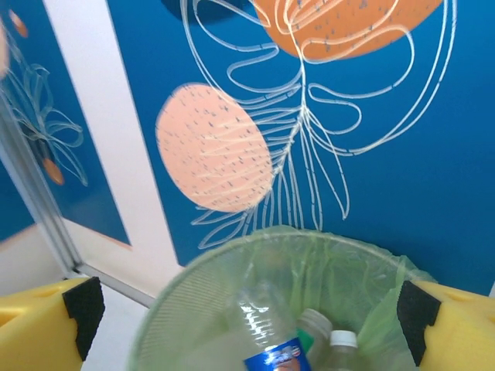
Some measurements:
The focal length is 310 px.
If the robot turns its camera a little to the right, does the white-capped bottle located at (340, 345) move toward the middle of the view?
=> Yes
If this picture were projected onto a screen, which side would the white-capped bottle located at (340, 345) be on for the audience in front: left or right?
=> Right
